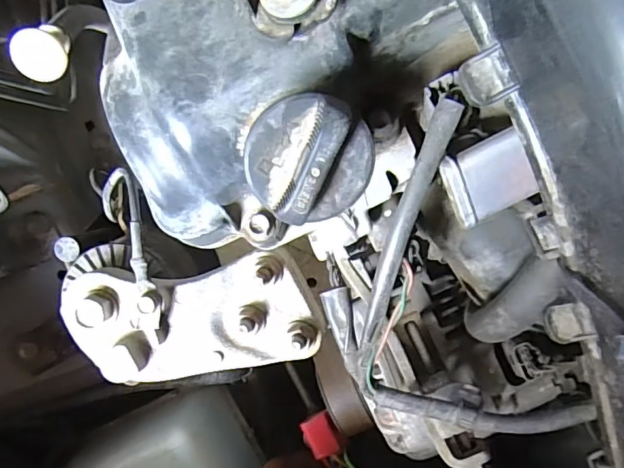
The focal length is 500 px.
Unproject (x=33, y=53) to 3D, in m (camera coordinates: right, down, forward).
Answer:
(-0.108, -0.070, 0.193)

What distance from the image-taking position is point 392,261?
0.215 meters

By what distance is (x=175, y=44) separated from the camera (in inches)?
7.71

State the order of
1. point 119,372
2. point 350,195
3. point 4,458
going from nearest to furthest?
1. point 350,195
2. point 119,372
3. point 4,458

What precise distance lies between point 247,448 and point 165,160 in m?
0.276

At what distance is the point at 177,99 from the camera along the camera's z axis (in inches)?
7.57

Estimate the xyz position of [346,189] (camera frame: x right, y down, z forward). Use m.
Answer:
(0.013, -0.017, 0.187)

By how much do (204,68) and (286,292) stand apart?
13.9cm

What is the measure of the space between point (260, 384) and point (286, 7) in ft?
1.049

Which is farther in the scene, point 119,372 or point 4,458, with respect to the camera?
point 4,458

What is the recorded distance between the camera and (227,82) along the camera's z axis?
191 mm

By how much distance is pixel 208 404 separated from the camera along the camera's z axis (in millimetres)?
383

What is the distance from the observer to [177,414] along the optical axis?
14.06 inches

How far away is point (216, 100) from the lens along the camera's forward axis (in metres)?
0.192

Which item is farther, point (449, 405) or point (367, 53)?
point (449, 405)

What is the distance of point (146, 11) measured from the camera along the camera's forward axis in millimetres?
200

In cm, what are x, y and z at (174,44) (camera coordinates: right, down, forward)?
(-5.4, -7.5, 19.6)

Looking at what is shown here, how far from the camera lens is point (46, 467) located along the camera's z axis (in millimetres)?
385

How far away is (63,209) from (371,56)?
0.968ft

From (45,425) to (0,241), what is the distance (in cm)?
14.8

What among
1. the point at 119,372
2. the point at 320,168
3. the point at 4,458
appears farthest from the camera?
the point at 4,458

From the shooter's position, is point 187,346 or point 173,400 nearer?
point 187,346
